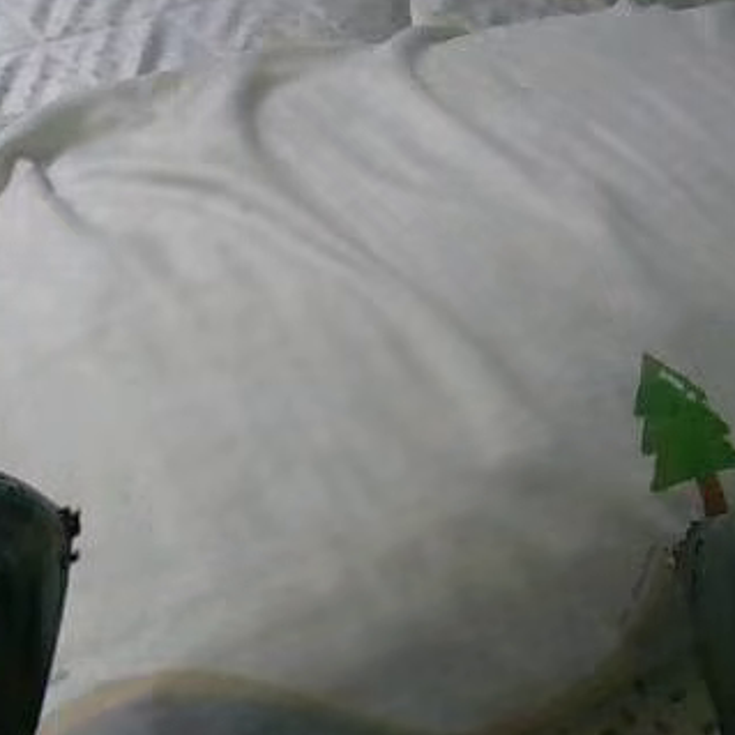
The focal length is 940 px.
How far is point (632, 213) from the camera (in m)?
0.327
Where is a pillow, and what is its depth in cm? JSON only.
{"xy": [388, 344], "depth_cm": 29.2}
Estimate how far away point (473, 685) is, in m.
0.281
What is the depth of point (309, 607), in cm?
25.9
